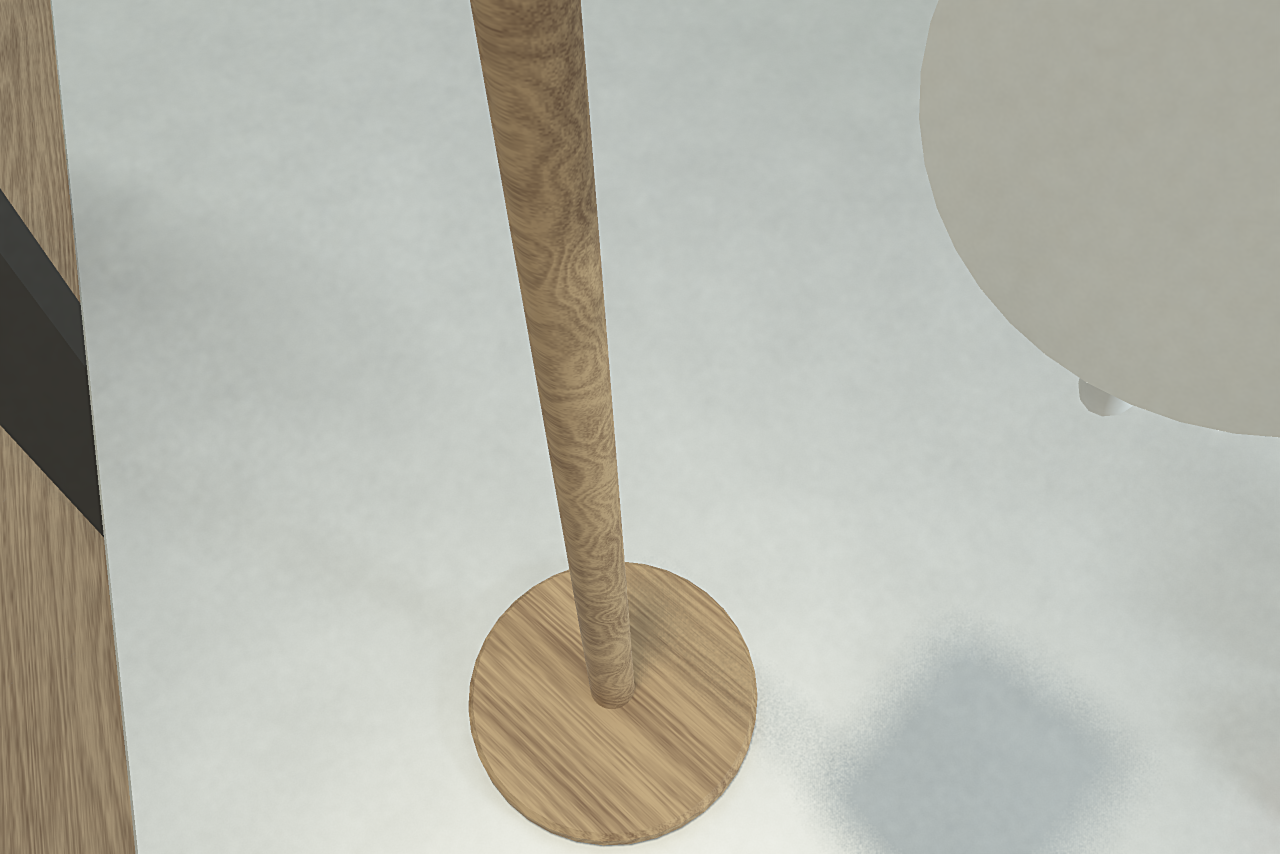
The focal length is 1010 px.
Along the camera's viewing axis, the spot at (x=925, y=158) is 159 mm out.
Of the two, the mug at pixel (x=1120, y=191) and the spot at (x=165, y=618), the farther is the spot at (x=165, y=618).
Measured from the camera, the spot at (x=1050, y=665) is 553 mm away.
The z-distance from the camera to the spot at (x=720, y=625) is 556 mm.
